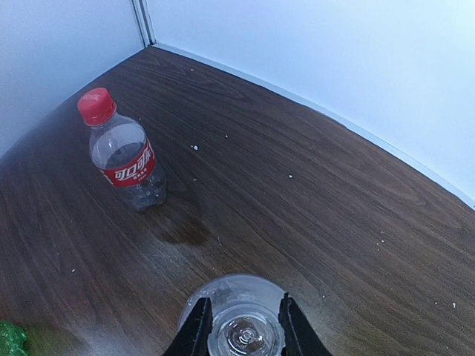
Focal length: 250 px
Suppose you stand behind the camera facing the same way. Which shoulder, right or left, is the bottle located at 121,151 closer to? left
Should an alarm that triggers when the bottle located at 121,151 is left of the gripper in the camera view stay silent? no
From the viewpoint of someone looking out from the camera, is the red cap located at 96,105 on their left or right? left
